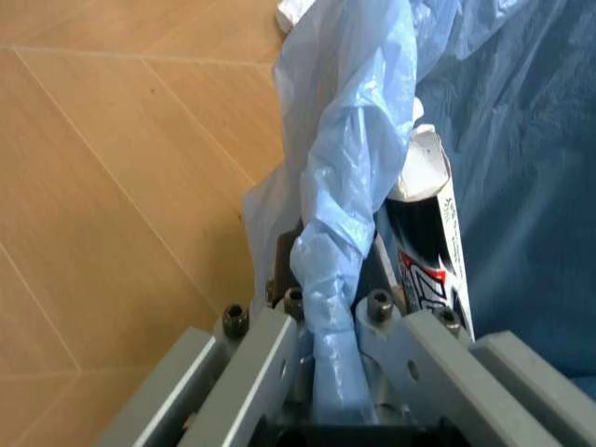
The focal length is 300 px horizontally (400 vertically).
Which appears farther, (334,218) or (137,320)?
(137,320)

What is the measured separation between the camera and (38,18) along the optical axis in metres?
0.527

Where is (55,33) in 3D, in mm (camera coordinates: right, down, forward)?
(-423, -252, 519)

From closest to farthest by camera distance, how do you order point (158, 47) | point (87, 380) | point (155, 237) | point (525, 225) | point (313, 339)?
point (313, 339), point (525, 225), point (87, 380), point (155, 237), point (158, 47)

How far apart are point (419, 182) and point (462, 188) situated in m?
0.085

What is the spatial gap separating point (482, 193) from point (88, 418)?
41.9 centimetres

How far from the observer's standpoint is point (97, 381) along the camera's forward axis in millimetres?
344

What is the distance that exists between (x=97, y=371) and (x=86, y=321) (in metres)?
0.049

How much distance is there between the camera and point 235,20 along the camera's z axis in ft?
1.950

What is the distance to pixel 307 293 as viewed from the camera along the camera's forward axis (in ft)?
0.330

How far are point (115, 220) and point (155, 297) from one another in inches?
4.18

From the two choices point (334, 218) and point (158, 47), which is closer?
point (334, 218)

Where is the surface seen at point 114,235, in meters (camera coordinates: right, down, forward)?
(-0.250, 0.010, 0.408)

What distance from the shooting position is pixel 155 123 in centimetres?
48.1

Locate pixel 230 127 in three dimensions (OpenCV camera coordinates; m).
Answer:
(-0.110, -0.123, 0.499)

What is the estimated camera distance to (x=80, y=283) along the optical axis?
379 mm

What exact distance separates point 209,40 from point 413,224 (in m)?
0.541

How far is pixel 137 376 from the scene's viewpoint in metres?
0.351

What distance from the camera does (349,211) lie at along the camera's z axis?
0.100 m

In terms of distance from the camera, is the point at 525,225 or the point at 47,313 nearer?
the point at 525,225

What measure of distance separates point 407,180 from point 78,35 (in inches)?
24.78

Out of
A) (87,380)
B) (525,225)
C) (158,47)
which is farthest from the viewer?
(158,47)

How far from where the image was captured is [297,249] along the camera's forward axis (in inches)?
4.02
